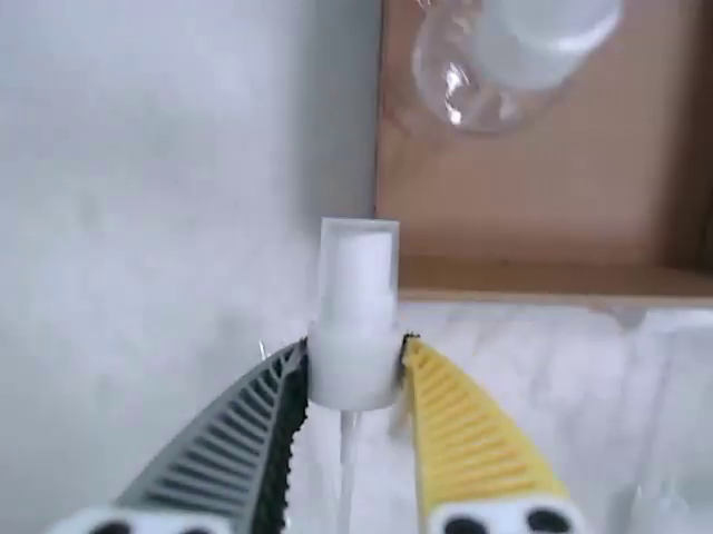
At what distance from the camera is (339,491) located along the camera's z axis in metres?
0.257

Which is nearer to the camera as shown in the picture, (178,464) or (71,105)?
(178,464)

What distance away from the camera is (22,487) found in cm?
25.5

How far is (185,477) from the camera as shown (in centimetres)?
8.3

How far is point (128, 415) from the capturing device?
246 mm

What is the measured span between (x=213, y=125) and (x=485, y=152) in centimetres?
11.9

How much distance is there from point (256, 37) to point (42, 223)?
0.408ft

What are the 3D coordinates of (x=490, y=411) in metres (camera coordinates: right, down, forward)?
(0.027, 0.028, 0.101)

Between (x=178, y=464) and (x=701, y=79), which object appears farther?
(x=701, y=79)

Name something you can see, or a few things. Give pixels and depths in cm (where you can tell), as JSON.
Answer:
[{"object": "bottle", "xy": [507, 56]}, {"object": "cardboard box", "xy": [524, 211], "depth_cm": 23.1}]

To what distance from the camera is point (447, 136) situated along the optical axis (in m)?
0.222

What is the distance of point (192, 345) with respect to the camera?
23.8 centimetres

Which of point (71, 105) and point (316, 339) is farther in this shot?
point (71, 105)

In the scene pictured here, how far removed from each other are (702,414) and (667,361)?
1.46 inches

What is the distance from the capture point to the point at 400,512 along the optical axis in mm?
261

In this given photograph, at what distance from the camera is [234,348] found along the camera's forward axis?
9.38 inches

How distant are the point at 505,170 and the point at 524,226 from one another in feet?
0.089

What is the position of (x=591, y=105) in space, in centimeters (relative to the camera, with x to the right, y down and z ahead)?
(10.2, -7.3, 22.1)
